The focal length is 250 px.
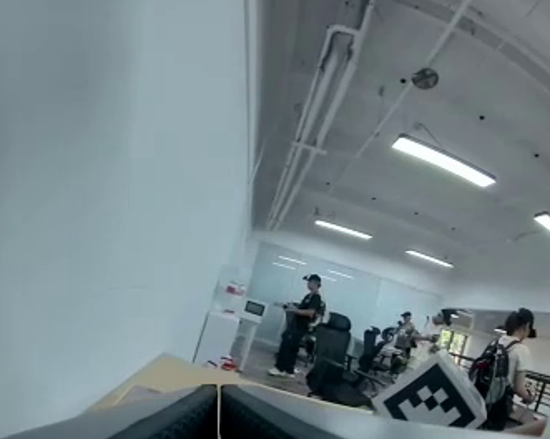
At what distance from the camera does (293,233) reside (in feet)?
16.97

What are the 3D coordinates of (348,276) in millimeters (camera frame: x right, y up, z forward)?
(1485, -1106, 5008)

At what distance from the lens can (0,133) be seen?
0.15 meters

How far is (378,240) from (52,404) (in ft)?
18.54

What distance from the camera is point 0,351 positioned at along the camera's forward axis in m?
0.16

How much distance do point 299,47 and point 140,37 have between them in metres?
2.45

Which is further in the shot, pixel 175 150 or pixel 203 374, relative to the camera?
pixel 203 374

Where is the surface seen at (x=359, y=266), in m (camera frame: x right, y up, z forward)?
(1.732, -0.914, 5.086)

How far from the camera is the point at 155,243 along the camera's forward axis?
0.62m

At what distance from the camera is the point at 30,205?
0.688 ft

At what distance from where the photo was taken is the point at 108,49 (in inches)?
11.17

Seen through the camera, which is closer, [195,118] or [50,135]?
[50,135]

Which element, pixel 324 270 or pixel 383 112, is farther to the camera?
pixel 324 270

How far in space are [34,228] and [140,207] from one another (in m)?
0.28

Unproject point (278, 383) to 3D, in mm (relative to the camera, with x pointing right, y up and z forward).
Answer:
(130, -2119, 2894)

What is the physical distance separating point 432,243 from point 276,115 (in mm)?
4279

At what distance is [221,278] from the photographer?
83.26 inches

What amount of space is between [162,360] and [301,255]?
14.206ft

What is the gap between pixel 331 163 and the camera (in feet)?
14.71

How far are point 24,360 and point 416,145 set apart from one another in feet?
9.29

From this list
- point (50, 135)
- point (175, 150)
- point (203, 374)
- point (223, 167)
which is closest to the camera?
point (50, 135)

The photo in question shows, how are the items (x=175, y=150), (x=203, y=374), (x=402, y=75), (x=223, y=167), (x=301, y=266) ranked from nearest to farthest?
(x=175, y=150), (x=203, y=374), (x=223, y=167), (x=402, y=75), (x=301, y=266)

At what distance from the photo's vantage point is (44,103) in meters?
0.20
